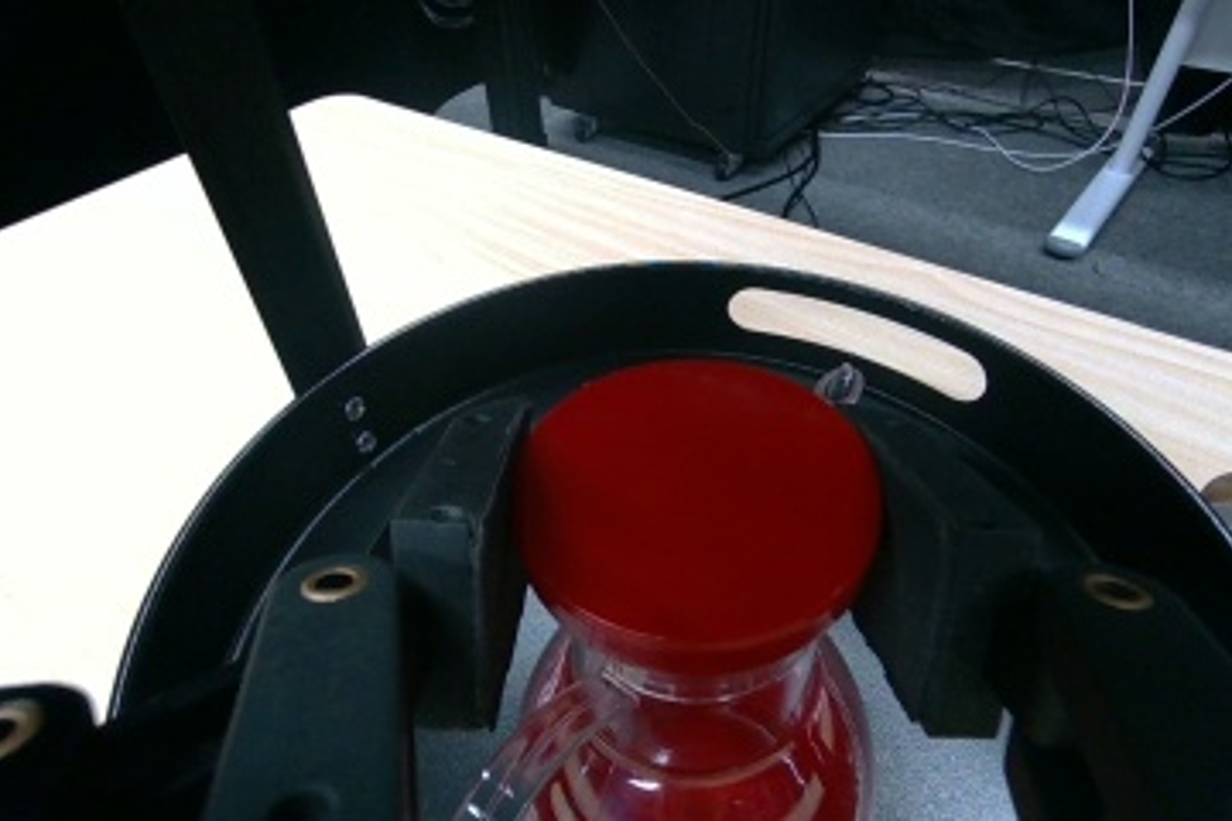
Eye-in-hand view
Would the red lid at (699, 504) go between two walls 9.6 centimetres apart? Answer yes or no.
Yes.

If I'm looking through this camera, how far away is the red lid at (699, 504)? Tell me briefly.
Looking through the camera, the red lid at (699, 504) is about 8.1 centimetres away.

